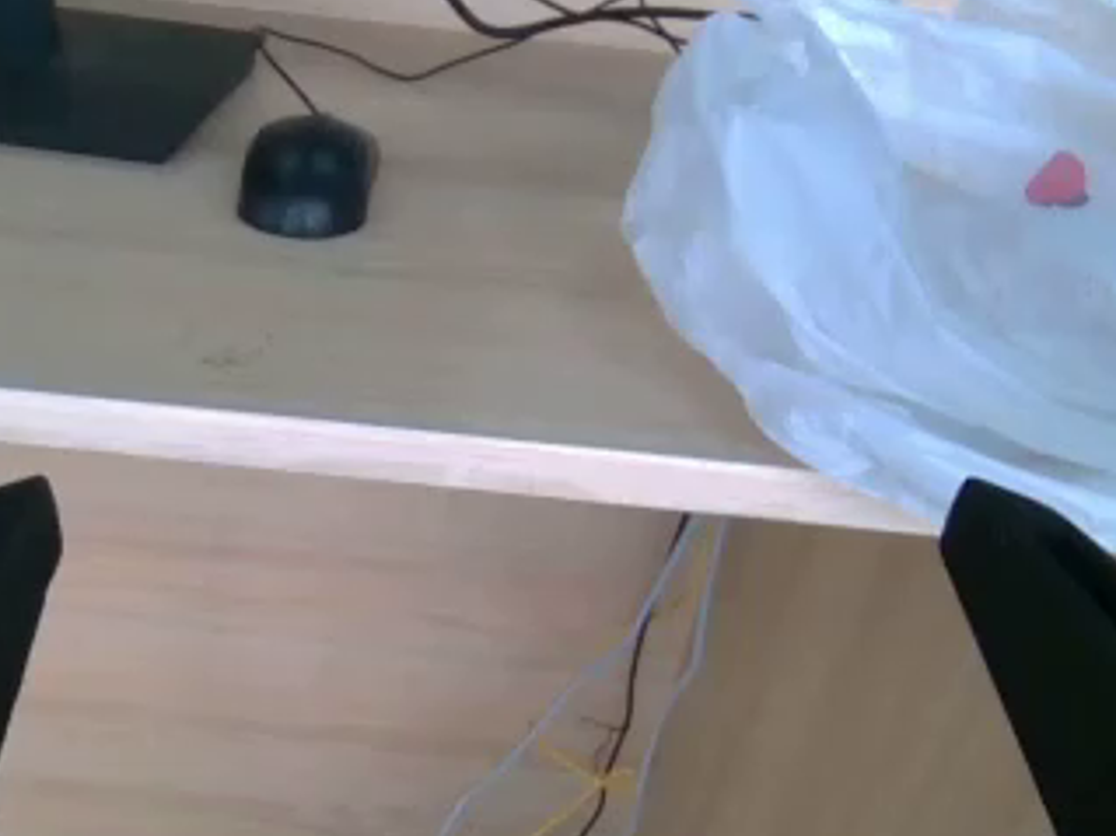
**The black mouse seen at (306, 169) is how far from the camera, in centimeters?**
41.2cm.

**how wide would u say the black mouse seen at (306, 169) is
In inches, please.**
1.9in.

